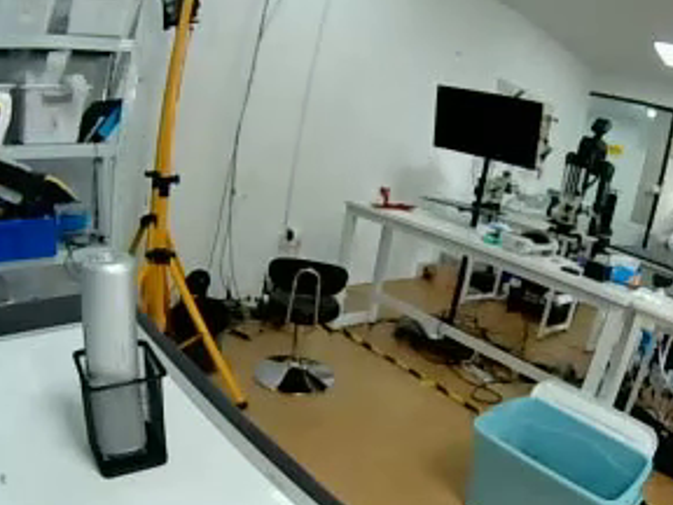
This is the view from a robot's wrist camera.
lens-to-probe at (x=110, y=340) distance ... 0.38 m
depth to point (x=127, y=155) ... 2.33 m
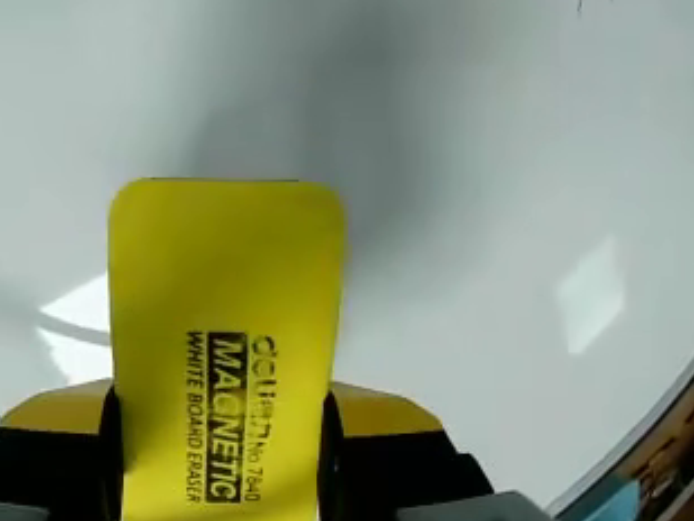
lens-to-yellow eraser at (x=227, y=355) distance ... 0.10 m
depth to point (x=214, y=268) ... 0.09 m
